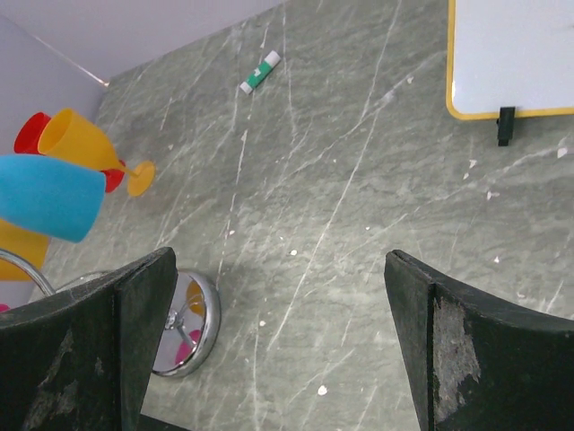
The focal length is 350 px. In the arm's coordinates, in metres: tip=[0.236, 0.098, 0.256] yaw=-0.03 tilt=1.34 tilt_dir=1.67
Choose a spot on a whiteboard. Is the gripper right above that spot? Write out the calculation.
Whiteboard: pixel (511, 47)
Spot straight below the gripper: (415, 321)
Offset right in the image ≈ 0.136 m
Offset up in the image ≈ 0.235 m
Image right, in the arm's axes = (cos(yaw), sin(yaw)) = (cos(-0.03), sin(-0.03)) = (1.000, -0.030)
Image up, in the arm's axes = (-sin(yaw), cos(yaw)) = (0.030, 1.000)
Move = offset right × image right + offset up × image up = 0.136 × (1.000, -0.030) + 0.235 × (0.030, 1.000) = (0.143, 0.231) m
New position = tip + move = (0.236, 0.098) + (0.143, 0.231) = (0.379, 0.329) m
Distance to move = √(0.143² + 0.231²) = 0.272 m
Lined up (within 0.02 m)? 0.272 ≥ 0.02, so no
